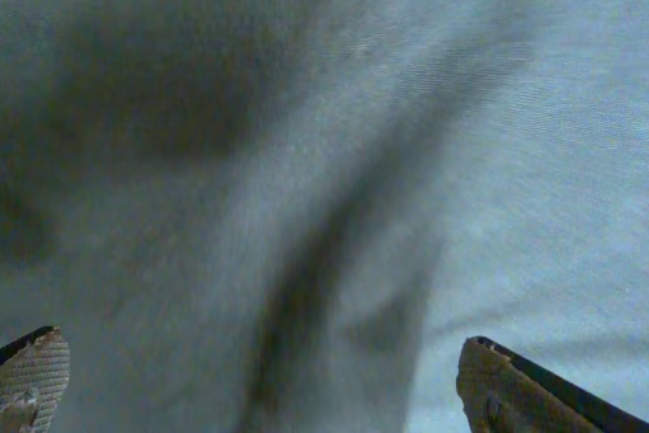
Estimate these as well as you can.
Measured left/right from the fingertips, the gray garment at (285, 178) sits 0.007 m to the right.
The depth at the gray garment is 0.129 m.
